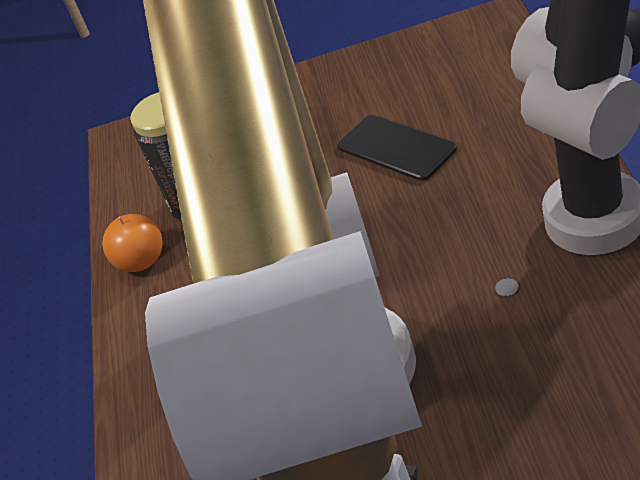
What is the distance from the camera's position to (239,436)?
1.582ft

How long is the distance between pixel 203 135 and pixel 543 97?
56.0 centimetres

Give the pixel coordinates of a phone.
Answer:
(397, 147)

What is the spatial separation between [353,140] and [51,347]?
1113 millimetres

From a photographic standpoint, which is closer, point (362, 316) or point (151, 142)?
point (362, 316)

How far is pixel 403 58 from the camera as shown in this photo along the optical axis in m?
1.48

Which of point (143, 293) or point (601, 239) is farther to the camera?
point (143, 293)

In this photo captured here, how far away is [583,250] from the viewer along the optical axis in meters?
1.13

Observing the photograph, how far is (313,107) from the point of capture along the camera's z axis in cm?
144.8

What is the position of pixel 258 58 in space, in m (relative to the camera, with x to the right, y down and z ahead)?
(-0.034, -0.100, 0.608)

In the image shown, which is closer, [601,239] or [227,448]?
[227,448]

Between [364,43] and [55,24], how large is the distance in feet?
6.33

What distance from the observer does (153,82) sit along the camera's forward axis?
286.5cm

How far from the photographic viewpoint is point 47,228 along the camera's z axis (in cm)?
253.3

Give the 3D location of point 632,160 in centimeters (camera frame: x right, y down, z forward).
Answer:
(62.5, -15.9, 220.7)

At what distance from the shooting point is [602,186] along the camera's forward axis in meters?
1.10

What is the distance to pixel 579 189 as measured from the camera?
3.627 ft

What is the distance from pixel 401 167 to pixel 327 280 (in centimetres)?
82.8
